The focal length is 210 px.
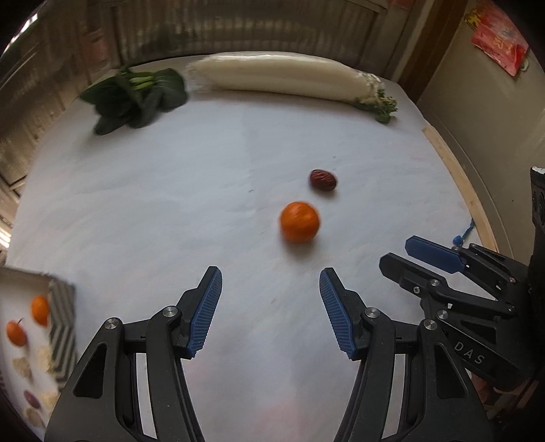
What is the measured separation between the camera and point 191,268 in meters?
0.158

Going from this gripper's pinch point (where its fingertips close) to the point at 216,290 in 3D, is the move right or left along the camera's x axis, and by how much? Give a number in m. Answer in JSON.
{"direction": "left", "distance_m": 0.029}

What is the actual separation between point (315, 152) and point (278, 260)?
0.443ft

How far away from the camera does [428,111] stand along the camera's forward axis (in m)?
0.434

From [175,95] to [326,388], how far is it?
14.98 inches

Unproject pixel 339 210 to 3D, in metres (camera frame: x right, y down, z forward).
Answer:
(0.068, -0.011, 0.198)

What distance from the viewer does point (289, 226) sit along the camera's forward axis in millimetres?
160

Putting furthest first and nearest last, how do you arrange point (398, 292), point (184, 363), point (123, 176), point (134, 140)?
1. point (134, 140)
2. point (123, 176)
3. point (398, 292)
4. point (184, 363)

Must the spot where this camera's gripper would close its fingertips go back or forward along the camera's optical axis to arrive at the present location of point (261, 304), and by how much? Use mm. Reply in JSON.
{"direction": "forward", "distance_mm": 22}

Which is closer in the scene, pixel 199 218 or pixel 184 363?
pixel 184 363

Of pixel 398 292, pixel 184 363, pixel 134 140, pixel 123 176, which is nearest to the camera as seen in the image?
pixel 184 363

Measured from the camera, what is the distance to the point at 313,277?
0.166m

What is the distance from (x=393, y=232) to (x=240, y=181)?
0.549 feet

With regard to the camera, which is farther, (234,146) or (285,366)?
(234,146)

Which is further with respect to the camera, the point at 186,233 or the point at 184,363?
the point at 186,233

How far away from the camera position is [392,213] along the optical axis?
0.206 metres

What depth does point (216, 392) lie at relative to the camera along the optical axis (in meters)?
0.115

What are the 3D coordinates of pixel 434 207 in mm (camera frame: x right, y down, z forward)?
(224, -20, 222)

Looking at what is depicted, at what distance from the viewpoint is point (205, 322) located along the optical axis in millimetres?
85

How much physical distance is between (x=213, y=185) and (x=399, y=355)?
0.243 m

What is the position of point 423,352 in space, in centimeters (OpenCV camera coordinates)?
(5.7, 4.8, 5.0)

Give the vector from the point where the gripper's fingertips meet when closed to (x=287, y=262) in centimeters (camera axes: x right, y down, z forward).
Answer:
(1.5, -0.2, 3.9)

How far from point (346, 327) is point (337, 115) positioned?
294 mm

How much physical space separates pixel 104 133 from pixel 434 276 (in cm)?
39.9

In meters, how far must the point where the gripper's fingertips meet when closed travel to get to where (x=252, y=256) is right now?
0.041

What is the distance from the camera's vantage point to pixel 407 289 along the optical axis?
0.111 meters

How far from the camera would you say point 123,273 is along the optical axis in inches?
5.74
